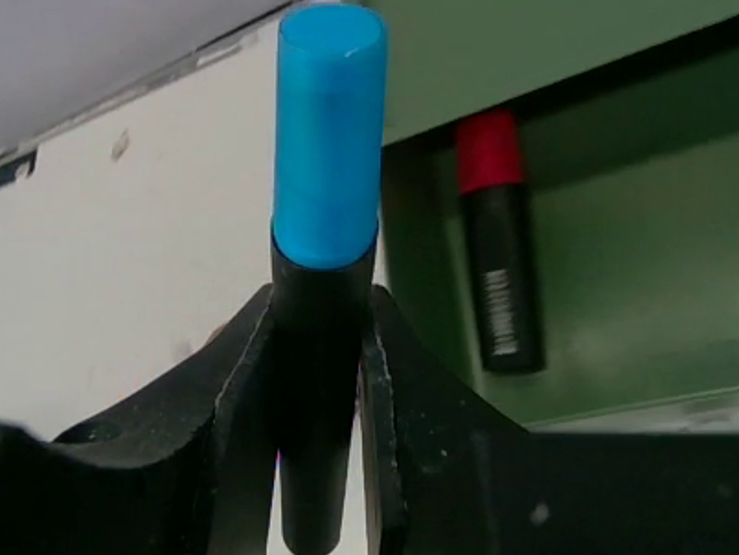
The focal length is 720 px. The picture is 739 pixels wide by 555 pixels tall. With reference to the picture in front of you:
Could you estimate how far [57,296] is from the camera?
725 mm

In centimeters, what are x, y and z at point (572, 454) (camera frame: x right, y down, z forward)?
(0.9, 0.8, 3.4)

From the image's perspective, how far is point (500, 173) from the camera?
29.1cm

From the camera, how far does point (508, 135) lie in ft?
0.969

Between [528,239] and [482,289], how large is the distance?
27mm

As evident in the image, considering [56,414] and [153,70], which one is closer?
[56,414]

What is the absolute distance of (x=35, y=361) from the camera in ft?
2.357

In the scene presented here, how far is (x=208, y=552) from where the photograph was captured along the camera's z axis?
0.083 m

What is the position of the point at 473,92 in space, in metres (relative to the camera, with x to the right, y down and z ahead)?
(0.035, -0.063, 0.243)

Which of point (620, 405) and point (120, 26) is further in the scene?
point (120, 26)

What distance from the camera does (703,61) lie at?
270 mm

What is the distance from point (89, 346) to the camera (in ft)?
2.219

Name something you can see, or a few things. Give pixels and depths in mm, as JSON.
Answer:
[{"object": "pulled-out green drawer", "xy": [721, 232], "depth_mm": 254}, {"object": "blue-capped highlighter", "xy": [326, 140], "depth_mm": 95}, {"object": "red-capped highlighter", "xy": [499, 232], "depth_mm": 287}]

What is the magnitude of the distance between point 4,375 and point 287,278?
73.7cm

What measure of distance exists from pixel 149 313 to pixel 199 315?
0.205 ft

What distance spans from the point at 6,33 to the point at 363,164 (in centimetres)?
72.3

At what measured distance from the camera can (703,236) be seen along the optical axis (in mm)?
258

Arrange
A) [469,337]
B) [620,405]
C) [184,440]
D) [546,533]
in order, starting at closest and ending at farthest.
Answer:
[546,533], [184,440], [620,405], [469,337]
